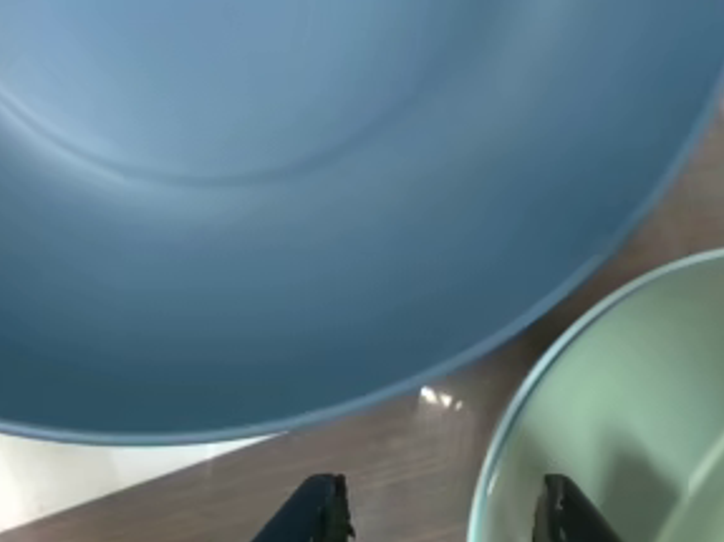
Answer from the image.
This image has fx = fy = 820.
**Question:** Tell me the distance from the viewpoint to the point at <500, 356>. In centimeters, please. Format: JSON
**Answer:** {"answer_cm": 20.5}

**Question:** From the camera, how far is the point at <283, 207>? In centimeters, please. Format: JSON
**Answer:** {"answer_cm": 17.8}

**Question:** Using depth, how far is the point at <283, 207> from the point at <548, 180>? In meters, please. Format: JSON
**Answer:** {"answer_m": 0.058}

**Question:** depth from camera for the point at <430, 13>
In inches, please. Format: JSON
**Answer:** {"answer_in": 7.1}

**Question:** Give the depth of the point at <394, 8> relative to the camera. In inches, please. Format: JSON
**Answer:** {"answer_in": 7.1}

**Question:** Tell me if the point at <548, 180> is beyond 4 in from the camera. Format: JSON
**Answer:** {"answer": true}

